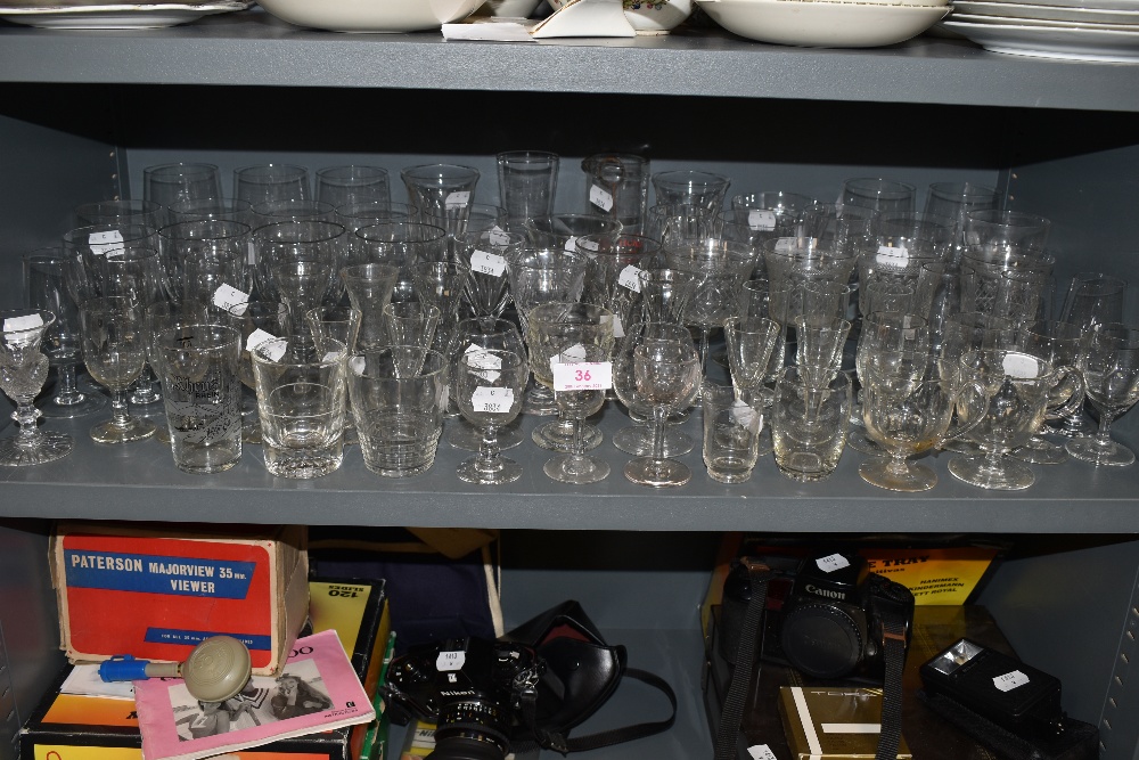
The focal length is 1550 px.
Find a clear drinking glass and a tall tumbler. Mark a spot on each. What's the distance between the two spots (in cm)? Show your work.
Clear drinking glass: at (490, 410), depth ≈ 111.5 cm
Tall tumbler: at (202, 395), depth ≈ 110.4 cm
Difference in the image plane ≈ 20.5 cm
Depth difference = 111.5 - 110.4 = 1.1 cm
Distance = √(difference in the image plane² + depth difference²) = √(20.5² + 1.1²) = 20.5 cm
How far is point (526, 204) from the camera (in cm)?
130.4
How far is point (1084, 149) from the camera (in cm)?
124.3
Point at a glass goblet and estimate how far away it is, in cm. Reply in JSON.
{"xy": [664, 395], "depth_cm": 112.3}
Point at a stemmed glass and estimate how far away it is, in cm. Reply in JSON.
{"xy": [60, 331], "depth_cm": 120.6}
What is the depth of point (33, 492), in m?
1.079
